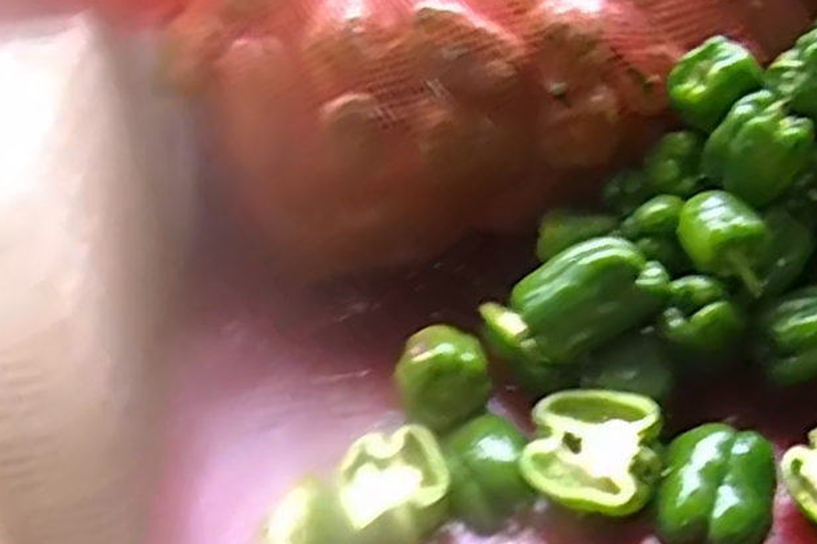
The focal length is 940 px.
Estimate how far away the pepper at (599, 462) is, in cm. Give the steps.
Edges: (519, 461), (660, 461)
True size ≈ 9.6 cm
Size in the image = 660 - 519 = 141 px
Depth = focal length * true size / size in the image = 940 * 9.6 / 141 = 64.0 cm
